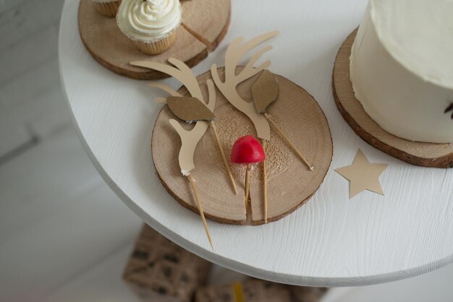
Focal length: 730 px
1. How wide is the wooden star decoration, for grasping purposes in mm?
49 mm
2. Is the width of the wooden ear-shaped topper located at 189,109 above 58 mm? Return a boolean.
false
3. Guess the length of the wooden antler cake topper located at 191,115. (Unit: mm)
221 mm
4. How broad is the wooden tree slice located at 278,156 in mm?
198 mm
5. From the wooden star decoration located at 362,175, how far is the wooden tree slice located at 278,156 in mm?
97 mm
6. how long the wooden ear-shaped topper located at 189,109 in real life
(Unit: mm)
59 mm
